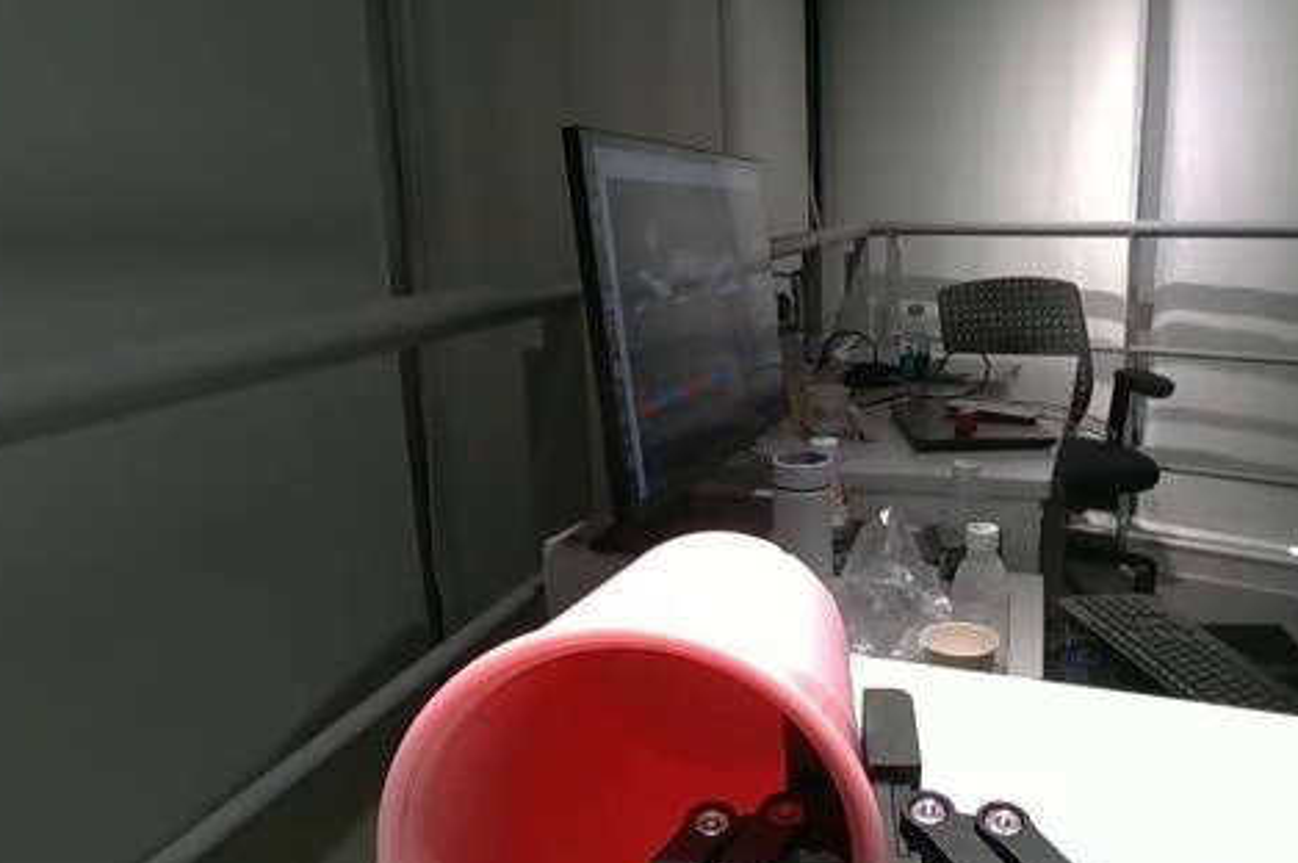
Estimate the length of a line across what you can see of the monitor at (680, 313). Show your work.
Physical span: about 35.9 cm
Edges: (660, 145), (699, 469)
Span in the image = sqrt((699 - 660)^2 + (469 - 145)^2) = 326 px
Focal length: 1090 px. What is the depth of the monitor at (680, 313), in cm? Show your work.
Depth = focal length * physical span / span in the image = 1090 * 35.9 / 326 = 120.0 cm
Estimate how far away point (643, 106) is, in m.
1.967
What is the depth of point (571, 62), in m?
1.672
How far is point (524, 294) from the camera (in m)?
1.200
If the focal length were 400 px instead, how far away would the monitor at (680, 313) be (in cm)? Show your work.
Depth = focal length * physical span / span in the image = 400 * 35.9 / 326 = 44.0 cm
